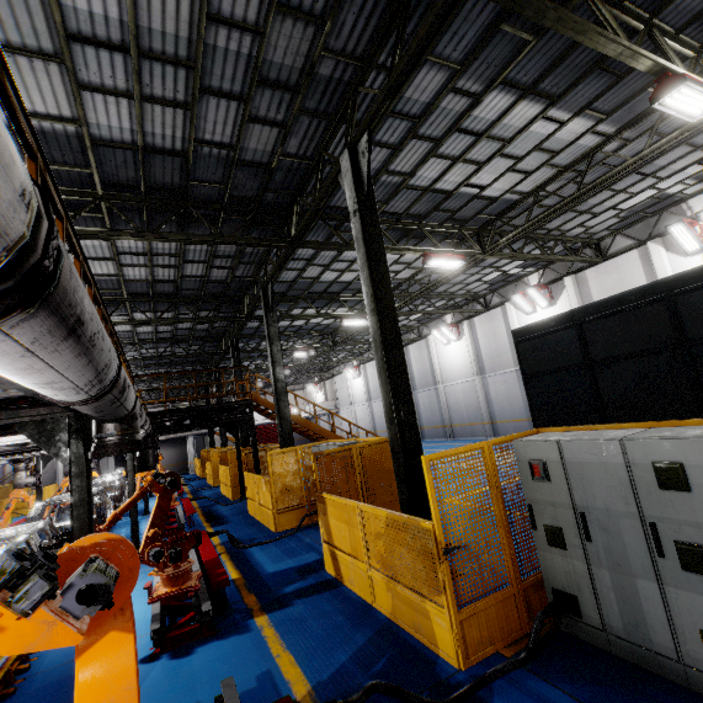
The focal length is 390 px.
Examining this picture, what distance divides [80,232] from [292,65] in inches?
244

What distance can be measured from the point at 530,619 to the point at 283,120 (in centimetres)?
958

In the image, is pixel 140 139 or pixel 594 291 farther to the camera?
pixel 594 291

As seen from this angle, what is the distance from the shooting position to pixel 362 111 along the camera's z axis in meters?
8.41

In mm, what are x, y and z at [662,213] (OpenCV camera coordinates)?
(12966, -5734, 15994)

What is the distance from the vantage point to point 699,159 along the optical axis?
493 inches

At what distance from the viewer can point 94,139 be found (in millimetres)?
8108

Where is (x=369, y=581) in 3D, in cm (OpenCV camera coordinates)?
(29, 350, 603)

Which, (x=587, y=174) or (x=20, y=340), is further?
(x=587, y=174)

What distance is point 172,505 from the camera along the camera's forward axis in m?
17.1

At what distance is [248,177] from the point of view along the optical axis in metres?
10.0

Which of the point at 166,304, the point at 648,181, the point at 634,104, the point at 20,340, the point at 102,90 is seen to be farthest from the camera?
the point at 166,304

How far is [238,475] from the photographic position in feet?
61.7

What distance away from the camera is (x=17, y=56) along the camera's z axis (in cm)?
625

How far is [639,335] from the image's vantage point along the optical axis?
8.33 meters

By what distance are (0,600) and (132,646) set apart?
0.71 m

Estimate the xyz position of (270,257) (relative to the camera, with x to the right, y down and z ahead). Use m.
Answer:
(-2.88, -3.34, 14.10)

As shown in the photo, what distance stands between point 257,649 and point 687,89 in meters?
11.7

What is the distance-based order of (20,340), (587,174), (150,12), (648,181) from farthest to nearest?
(648,181), (587,174), (150,12), (20,340)

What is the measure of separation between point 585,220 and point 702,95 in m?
9.22

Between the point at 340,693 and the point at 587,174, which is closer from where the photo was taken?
the point at 340,693

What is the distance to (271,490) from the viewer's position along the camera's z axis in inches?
453

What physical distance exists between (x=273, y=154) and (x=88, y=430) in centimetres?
734
